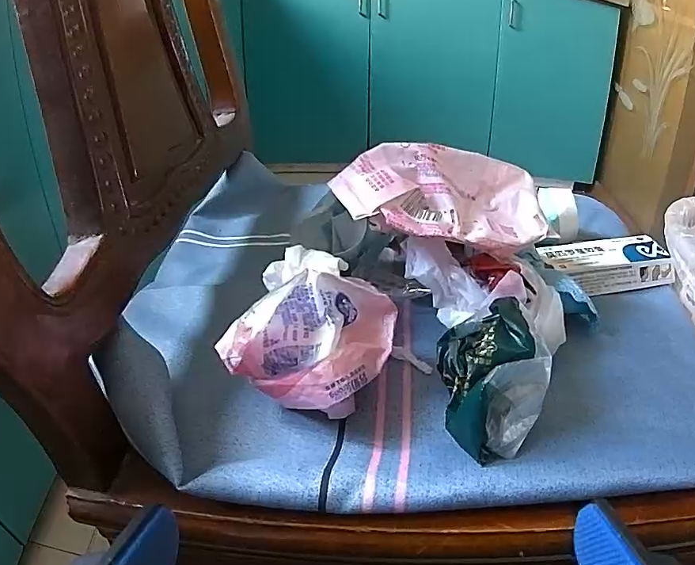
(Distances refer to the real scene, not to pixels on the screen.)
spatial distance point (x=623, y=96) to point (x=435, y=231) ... 1578mm
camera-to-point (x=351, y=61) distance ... 1514mm
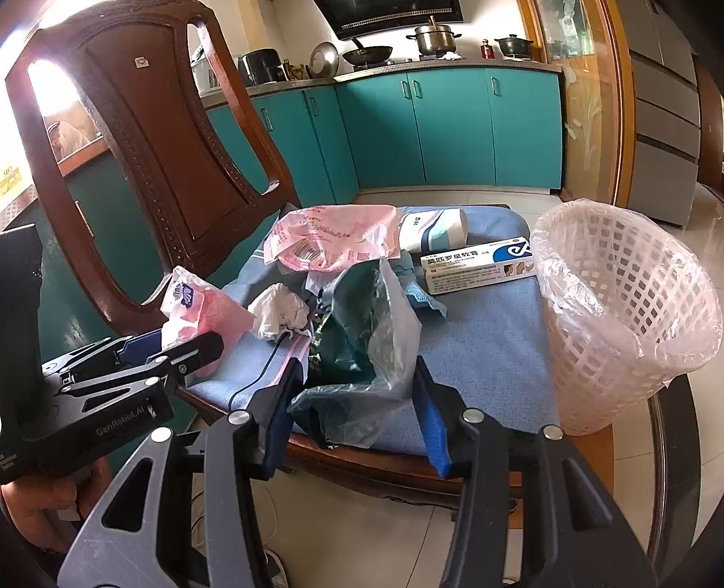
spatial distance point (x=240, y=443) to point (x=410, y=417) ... 156mm
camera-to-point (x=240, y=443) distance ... 64mm
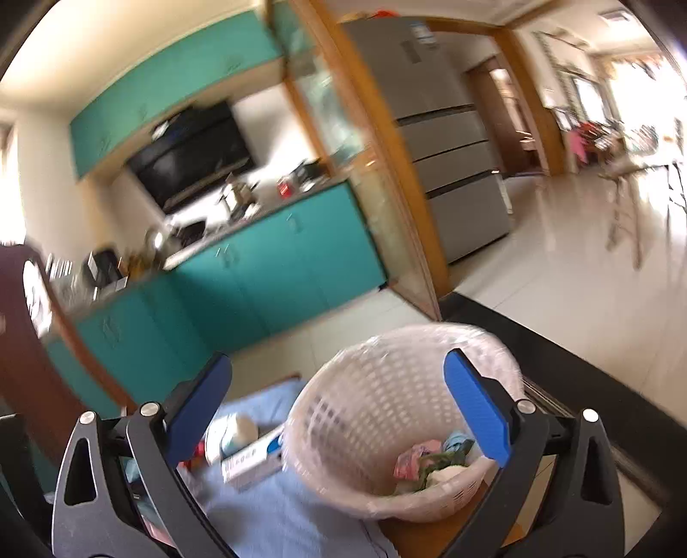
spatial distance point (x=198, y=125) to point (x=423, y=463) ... 2053mm
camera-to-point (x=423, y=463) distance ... 314mm
